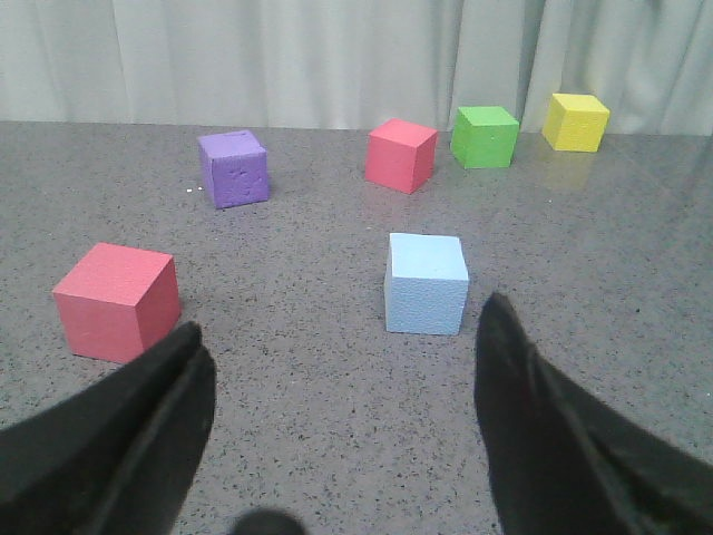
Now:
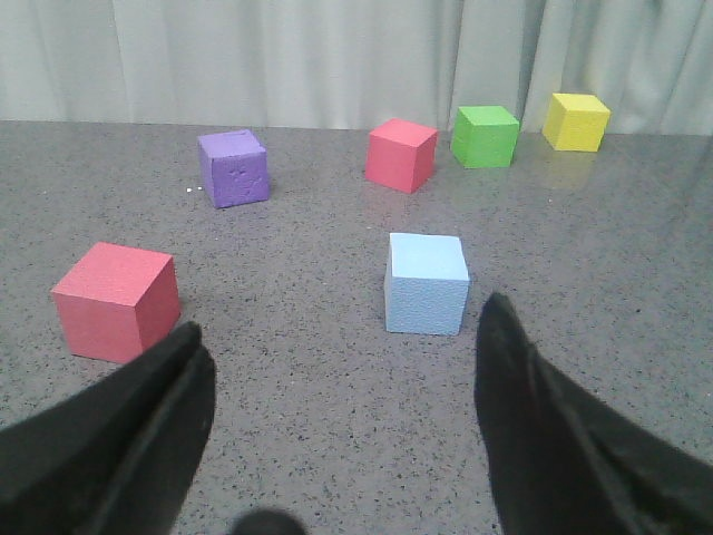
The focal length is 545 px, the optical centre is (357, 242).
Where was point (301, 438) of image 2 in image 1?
[301, 438]
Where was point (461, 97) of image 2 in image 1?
[461, 97]
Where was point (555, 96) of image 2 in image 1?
[554, 96]
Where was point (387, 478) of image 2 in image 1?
[387, 478]
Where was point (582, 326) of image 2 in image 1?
[581, 325]
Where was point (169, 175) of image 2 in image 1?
[170, 175]
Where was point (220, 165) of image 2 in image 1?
[220, 165]
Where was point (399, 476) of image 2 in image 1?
[399, 475]
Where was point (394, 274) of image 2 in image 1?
[394, 274]
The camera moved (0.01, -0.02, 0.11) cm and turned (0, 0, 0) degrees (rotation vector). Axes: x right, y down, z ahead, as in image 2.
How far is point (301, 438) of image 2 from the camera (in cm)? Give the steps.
Match in image 1: (301, 438)
Lens distortion: small
Without the rotation = (301, 438) rotated by (0, 0, 0) degrees = (301, 438)
Disparity in x = 301 - 301 = 0 px, too small to triangulate
Depth ≈ 36.0 cm
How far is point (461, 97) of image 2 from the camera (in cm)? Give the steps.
Match in image 1: (461, 97)
Lens distortion: small
Without the rotation = (461, 97) rotated by (0, 0, 0) degrees = (461, 97)
Disparity in x = 461 - 461 = 0 px, too small to triangulate
Depth ≈ 76.4 cm
